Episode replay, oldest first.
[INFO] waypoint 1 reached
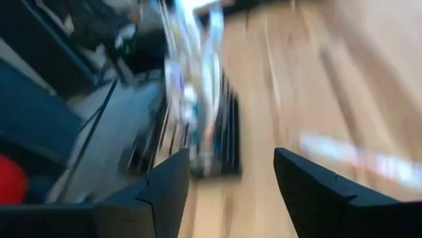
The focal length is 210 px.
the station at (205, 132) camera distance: 24 cm
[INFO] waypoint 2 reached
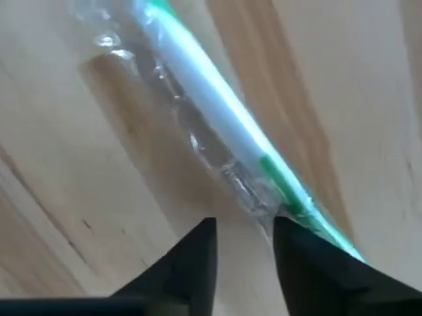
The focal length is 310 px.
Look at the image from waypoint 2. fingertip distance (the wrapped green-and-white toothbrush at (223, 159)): 3 cm
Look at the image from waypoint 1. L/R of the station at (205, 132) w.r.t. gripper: left
